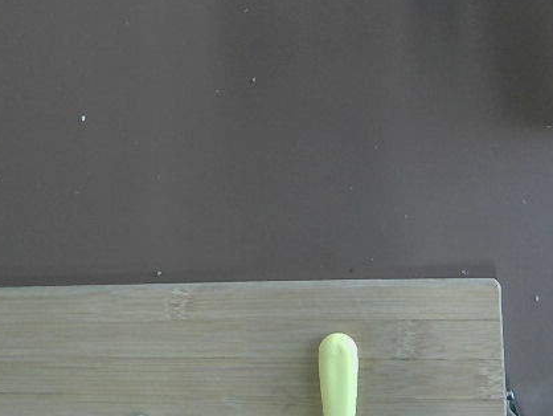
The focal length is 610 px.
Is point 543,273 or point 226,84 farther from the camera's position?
point 226,84

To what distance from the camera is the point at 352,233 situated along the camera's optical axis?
1.195 ft

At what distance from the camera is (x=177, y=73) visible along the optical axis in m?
0.38

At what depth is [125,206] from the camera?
39.6 cm

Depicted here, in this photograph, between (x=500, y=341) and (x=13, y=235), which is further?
(x=13, y=235)

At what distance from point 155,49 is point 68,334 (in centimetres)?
18.4

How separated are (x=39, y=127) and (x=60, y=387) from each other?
0.538 ft

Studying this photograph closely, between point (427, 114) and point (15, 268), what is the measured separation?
0.28m

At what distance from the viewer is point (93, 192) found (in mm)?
400

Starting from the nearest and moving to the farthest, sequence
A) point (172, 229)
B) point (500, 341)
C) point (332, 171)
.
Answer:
1. point (500, 341)
2. point (332, 171)
3. point (172, 229)

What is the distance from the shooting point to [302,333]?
358 millimetres

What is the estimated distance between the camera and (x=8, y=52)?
1.340 feet

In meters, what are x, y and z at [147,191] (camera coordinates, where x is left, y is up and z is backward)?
(0.081, 0.011, -0.392)

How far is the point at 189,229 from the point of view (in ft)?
1.27

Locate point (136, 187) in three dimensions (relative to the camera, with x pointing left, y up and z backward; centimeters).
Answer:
(8.8, 1.3, -39.4)

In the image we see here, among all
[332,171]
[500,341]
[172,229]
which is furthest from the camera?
[172,229]

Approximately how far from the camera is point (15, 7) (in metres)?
0.41

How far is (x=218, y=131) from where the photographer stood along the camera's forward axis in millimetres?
379

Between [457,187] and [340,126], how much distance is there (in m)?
0.08

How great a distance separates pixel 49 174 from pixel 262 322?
0.17m

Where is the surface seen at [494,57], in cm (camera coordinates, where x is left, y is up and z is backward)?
(-12.5, 8.6, -34.0)

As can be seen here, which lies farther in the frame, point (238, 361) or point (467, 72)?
point (238, 361)

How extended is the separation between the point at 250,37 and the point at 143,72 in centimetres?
7.2
